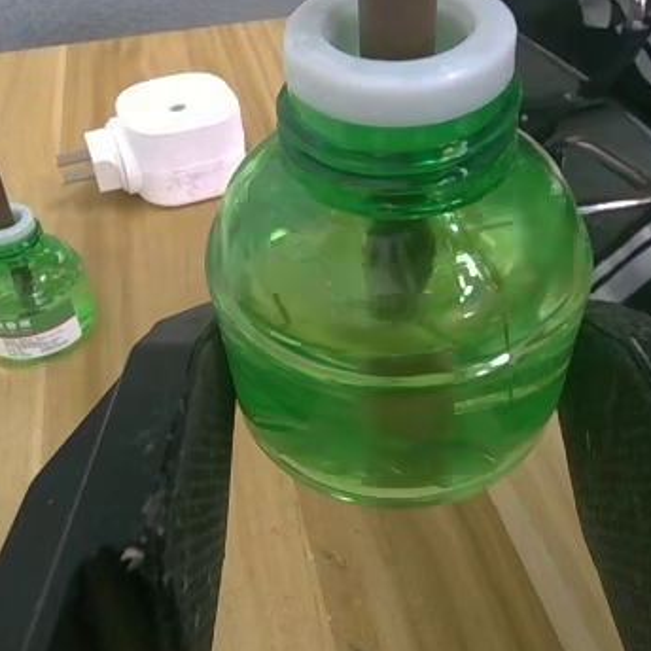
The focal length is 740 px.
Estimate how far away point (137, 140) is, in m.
0.33
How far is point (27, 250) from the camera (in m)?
0.26
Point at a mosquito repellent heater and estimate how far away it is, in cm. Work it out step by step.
Pixel: (163, 137)
Edges: (86, 139), (243, 139)
Size in pixels = 243 − 86 = 157 px
Physical size ≈ 7.2 cm
Distance from the camera = focal length × physical size ÷ size in pixels = 740 × 7.2 ÷ 157 = 33.9 cm
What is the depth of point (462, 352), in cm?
7.2
